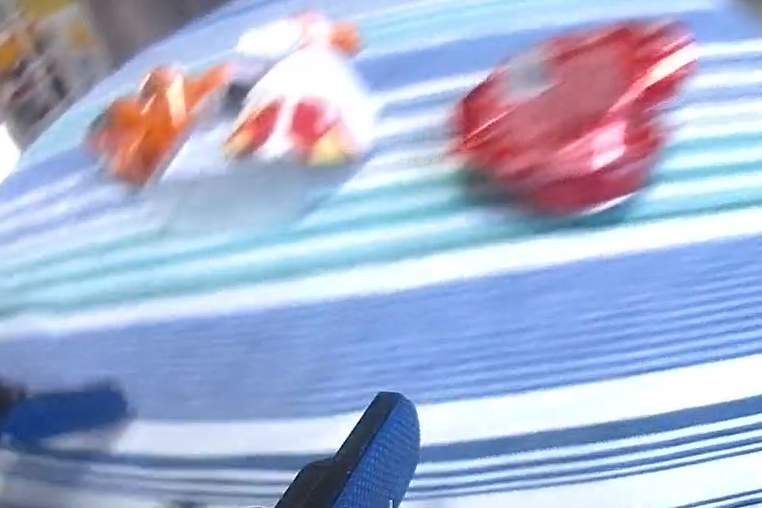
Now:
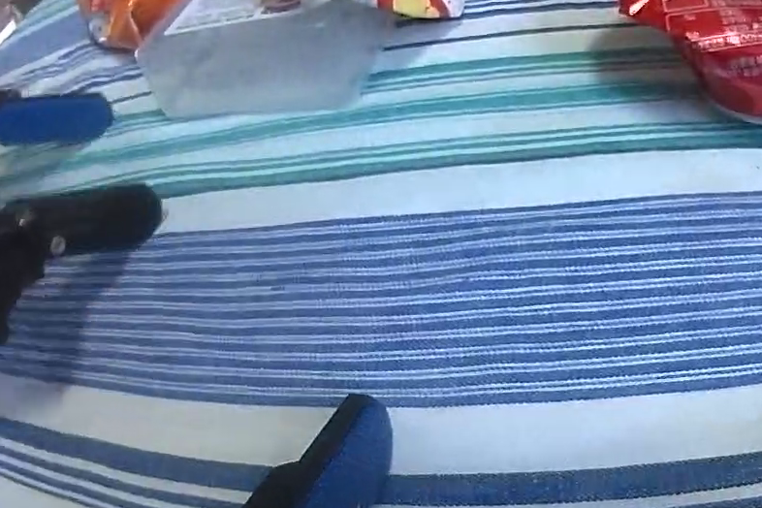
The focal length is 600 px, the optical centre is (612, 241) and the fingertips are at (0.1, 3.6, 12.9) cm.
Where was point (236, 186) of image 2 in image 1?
[219, 283]
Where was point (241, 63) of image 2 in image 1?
[218, 198]
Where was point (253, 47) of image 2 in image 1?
[225, 188]
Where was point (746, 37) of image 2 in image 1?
[538, 157]
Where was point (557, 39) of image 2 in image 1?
[431, 165]
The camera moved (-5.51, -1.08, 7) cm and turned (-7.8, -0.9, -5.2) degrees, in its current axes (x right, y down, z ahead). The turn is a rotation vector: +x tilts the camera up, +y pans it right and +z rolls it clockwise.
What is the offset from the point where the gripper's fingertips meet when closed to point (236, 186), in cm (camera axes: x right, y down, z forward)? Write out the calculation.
In image 1: (219, 283)
Lens distortion: too large to triangulate
Depth by eye ≈ 15.7 cm
Right of the camera ≈ -11.5 cm
Down from the camera ≈ -1.7 cm
Offset = (right, down, depth) - fingertips = (-11.5, -1.7, 15.7) - (0.1, 3.6, 12.9) = (-11.6, -5.3, 2.8) cm
Between the fingers? no
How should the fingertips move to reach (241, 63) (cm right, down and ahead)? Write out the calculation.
In image 1: (218, 198)
Lens distortion: too large to triangulate
Depth by eye ≈ 16.0 cm
Right of the camera ≈ -11.9 cm
Down from the camera ≈ -5.7 cm
Offset = (right, down, depth) - fingertips = (-11.9, -5.7, 16.0) - (0.1, 3.6, 12.9) = (-12.0, -9.3, 3.1) cm
Between the fingers? no
